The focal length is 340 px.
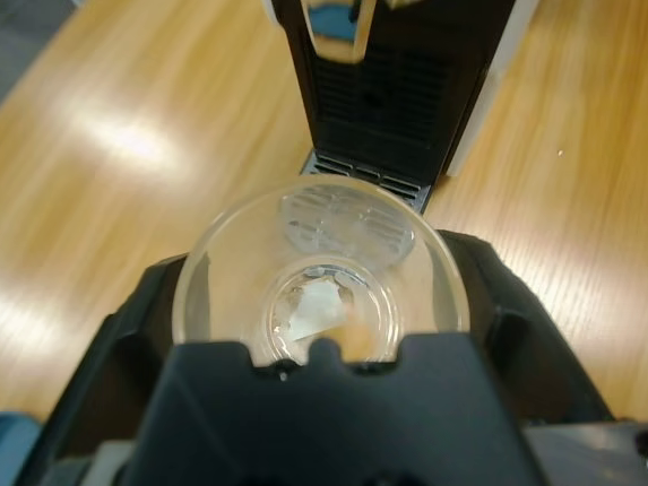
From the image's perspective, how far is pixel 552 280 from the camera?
0.208m

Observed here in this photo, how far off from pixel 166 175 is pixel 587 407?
28.6cm

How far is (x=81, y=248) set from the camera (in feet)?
0.842

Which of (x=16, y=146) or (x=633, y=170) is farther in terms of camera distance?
(x=16, y=146)

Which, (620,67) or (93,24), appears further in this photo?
(93,24)

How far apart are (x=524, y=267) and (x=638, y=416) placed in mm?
101

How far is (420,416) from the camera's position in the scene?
4.5 centimetres

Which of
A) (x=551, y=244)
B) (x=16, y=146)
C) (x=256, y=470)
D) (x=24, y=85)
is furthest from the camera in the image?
(x=24, y=85)

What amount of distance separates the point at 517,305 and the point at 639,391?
0.587 feet

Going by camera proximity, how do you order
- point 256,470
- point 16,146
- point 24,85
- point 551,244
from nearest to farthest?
point 256,470 < point 551,244 < point 16,146 < point 24,85

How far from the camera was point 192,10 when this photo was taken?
0.334m

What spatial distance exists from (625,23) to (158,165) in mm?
389

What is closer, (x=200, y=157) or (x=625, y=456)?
(x=625, y=456)

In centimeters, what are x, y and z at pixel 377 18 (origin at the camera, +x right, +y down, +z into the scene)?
(2.0, -8.3, 13.2)

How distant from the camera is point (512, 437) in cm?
4.2

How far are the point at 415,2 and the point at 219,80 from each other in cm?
22.3

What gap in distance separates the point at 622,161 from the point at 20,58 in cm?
216.7

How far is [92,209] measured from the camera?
0.268 meters

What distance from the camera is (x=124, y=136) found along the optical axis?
291mm

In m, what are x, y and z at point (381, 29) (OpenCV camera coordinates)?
(0.022, -0.081, 0.135)

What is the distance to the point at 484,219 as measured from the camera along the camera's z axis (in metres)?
0.228

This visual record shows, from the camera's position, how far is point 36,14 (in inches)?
63.49

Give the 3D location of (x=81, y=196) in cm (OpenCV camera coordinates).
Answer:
(-19.7, -3.8, 27.4)
